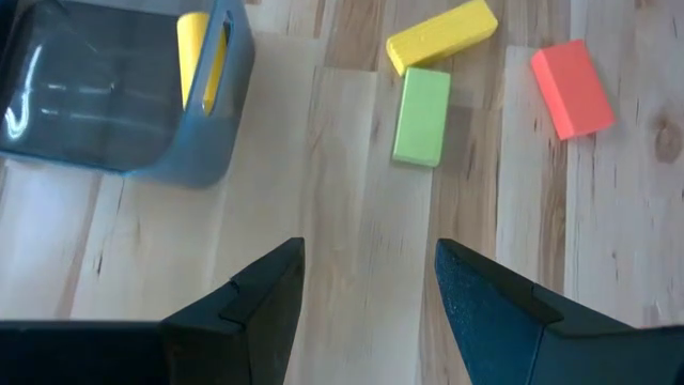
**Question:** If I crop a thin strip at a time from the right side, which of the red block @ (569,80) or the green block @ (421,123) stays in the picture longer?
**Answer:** The green block

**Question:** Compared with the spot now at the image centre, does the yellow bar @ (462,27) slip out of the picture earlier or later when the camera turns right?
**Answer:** Later

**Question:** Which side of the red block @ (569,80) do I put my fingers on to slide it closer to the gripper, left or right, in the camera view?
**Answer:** Right

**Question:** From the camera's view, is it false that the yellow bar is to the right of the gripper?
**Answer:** No

